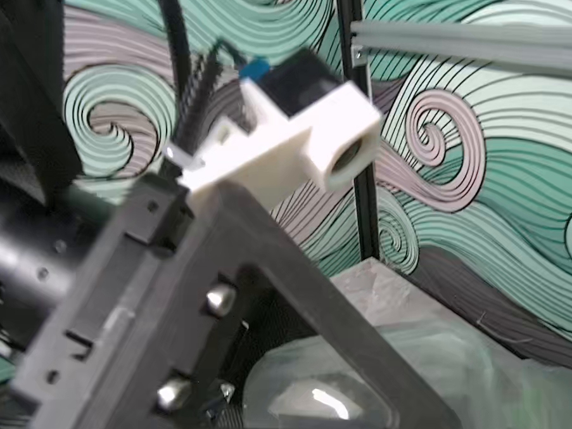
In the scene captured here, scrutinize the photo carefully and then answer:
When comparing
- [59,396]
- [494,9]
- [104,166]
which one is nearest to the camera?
[59,396]

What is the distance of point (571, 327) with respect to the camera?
494mm

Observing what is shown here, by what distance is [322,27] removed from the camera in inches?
26.96

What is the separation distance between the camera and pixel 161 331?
0.092 m

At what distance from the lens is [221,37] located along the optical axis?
2.047ft

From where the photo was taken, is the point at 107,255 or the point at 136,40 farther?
the point at 136,40

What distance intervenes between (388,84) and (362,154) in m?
0.550

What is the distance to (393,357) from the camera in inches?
3.94

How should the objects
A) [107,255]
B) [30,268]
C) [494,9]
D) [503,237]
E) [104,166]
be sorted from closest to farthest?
[107,255] → [30,268] → [494,9] → [503,237] → [104,166]

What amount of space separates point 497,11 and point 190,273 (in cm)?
51.7

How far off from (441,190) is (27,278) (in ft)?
1.952

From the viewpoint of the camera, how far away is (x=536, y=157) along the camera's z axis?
0.486m

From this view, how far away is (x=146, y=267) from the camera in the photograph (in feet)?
0.325

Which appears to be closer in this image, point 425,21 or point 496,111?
point 496,111

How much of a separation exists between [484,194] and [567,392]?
0.380 metres

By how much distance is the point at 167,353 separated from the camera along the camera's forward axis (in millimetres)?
92

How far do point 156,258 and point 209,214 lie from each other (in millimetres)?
15

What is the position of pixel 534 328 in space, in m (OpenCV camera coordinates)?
(0.344, 0.146, 0.543)

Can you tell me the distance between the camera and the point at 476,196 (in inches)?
22.85

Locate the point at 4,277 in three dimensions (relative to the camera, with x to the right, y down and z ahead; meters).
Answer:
(-0.085, 0.019, 0.139)

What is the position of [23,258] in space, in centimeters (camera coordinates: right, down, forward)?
(-7.9, 1.3, 13.8)

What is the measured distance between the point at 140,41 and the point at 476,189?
0.478 metres

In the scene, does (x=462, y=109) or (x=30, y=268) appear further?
(x=462, y=109)
